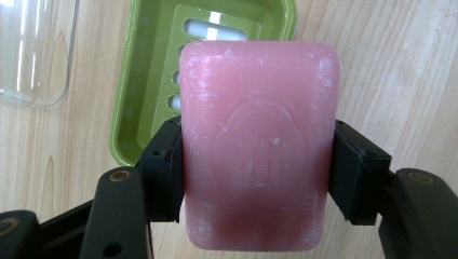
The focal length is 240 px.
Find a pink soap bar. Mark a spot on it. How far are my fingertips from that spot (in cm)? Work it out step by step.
Where the fingertips would meet: pixel (249, 145), depth ≈ 11.4 cm
Pink soap bar: pixel (258, 86), depth ≈ 6.2 cm
Forward = object depth - fingertip depth = 6.2 - 11.4 = -5.2 cm
Right of the fingertips ≈ -0.2 cm
Down from the fingertips ≈ -1.9 cm
Total distance = √(forward² + right² + down²) = √((-5.2)² + (-0.2)² + (-1.9)²) = 5.5 cm
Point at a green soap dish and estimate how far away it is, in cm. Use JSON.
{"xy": [169, 23], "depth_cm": 14.8}
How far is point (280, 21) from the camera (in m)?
0.129
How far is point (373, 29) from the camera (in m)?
0.153
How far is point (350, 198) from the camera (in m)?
0.066
